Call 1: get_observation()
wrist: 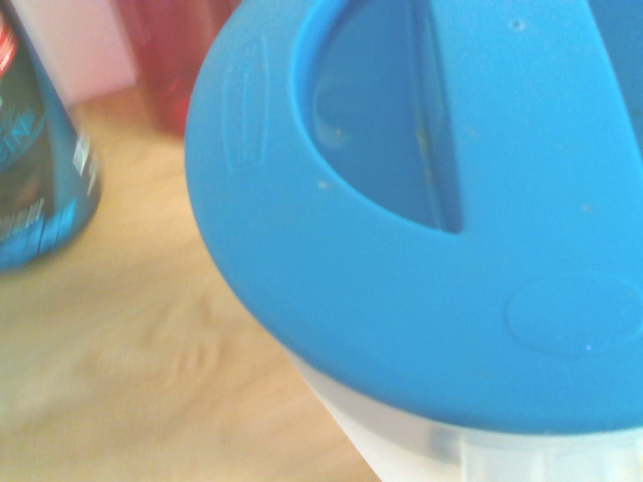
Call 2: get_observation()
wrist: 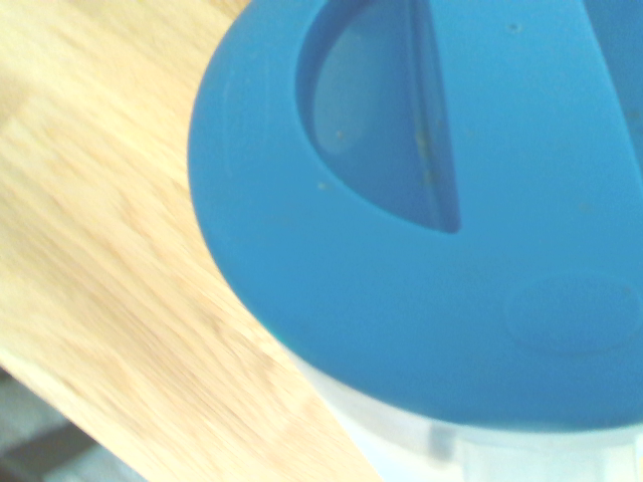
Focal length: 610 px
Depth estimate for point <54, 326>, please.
0.357 metres
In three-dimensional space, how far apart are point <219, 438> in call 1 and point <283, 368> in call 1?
0.060 metres
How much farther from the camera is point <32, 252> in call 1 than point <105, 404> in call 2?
0.080 metres
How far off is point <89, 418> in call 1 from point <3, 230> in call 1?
0.133 metres
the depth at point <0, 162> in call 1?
0.360 metres
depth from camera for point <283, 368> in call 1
0.412 metres
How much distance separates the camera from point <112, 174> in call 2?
0.372 metres
